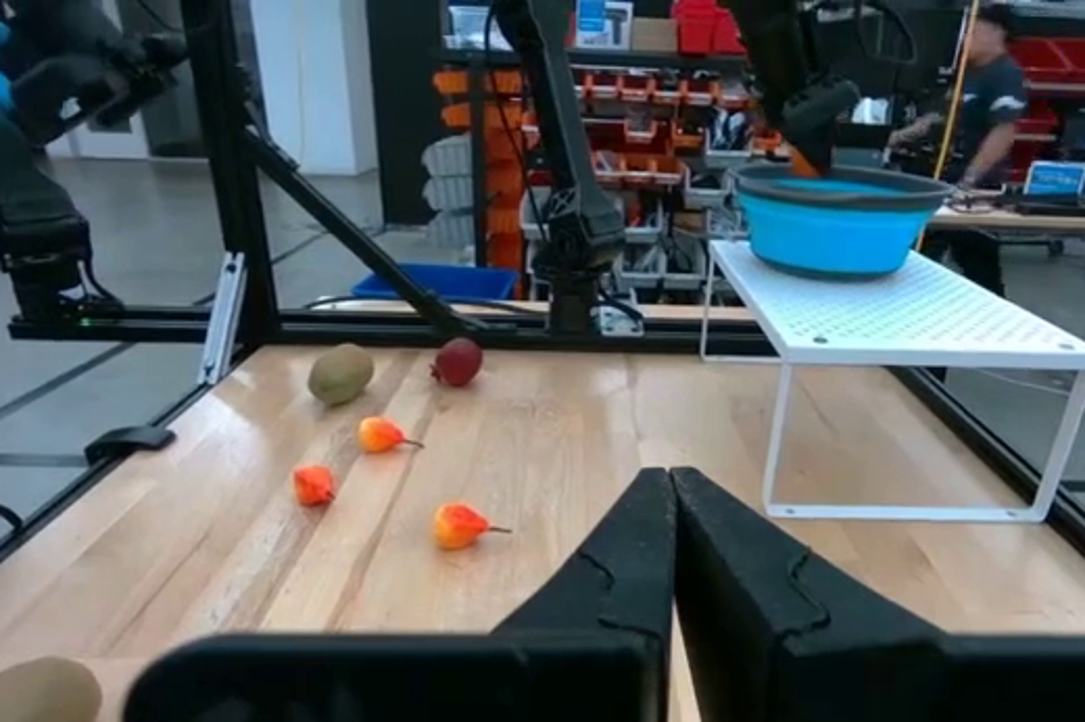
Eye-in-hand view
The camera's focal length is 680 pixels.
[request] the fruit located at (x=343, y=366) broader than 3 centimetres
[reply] Yes.
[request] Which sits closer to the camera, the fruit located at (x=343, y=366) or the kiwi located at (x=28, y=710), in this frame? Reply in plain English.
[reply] Looks like the kiwi.
